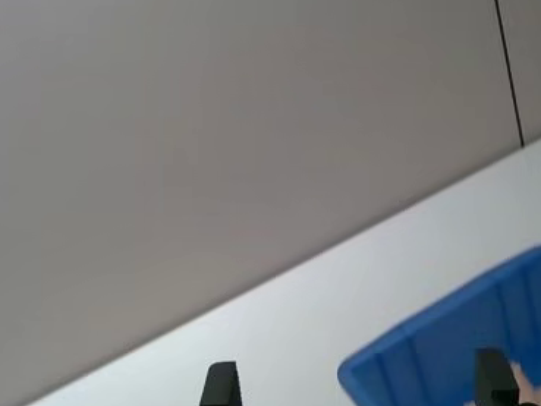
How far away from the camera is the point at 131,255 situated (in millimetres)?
559

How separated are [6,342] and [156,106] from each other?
0.253 metres

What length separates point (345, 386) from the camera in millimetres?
347

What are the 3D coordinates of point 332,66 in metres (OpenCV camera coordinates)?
(0.061, -0.135, 0.563)

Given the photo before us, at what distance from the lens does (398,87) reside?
59.2 cm

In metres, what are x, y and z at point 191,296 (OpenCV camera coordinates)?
(-0.078, 0.093, 0.591)

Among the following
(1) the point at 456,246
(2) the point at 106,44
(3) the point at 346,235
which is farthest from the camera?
(3) the point at 346,235

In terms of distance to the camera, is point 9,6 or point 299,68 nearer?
point 9,6

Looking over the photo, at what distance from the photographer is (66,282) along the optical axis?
54.8cm

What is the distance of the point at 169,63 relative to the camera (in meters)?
0.516

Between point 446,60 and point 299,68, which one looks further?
point 446,60

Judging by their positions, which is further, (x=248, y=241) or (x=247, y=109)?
(x=248, y=241)

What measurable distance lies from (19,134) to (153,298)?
0.195 m

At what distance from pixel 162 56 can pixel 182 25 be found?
3.2 cm

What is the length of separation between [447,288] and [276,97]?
238 millimetres

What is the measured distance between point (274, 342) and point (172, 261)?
13.2cm

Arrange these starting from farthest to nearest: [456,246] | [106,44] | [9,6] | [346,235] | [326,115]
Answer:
[346,235], [326,115], [456,246], [106,44], [9,6]

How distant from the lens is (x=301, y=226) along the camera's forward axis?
0.608 metres

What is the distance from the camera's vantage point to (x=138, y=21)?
497 millimetres

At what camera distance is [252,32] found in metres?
0.529

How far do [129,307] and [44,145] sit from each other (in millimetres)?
173

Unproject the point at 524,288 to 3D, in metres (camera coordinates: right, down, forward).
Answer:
(0.176, 0.059, 0.389)

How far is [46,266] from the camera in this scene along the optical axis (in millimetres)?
538
